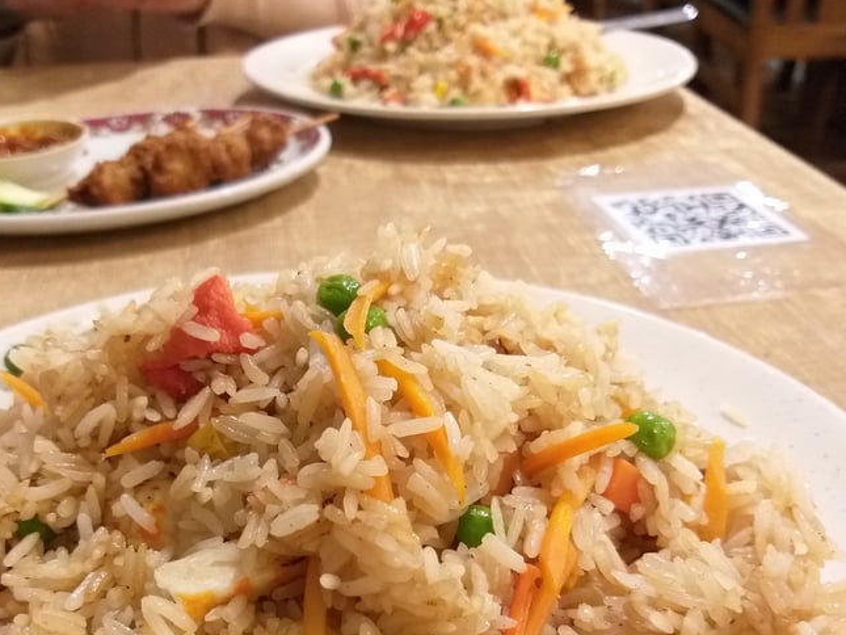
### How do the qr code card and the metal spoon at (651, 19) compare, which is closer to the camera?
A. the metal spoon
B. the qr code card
B

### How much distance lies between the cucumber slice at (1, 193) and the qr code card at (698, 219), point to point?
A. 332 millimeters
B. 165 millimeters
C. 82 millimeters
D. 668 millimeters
A

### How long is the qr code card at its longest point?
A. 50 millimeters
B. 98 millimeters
B

